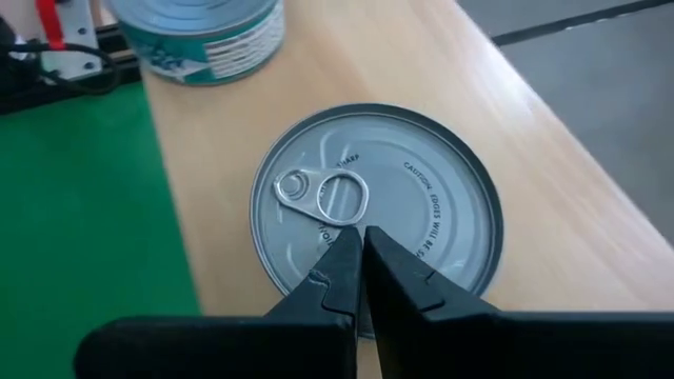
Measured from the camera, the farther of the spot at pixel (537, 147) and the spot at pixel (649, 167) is the spot at pixel (649, 167).
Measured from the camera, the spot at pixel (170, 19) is 0.151 meters away.
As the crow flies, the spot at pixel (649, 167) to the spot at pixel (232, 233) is 1.799 meters.
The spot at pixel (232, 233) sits 0.139 meters from the camera.
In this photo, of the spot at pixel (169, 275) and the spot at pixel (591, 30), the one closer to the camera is the spot at pixel (169, 275).
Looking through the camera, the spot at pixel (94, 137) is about 0.325 meters away.
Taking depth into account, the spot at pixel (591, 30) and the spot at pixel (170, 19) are 2.239 meters apart.
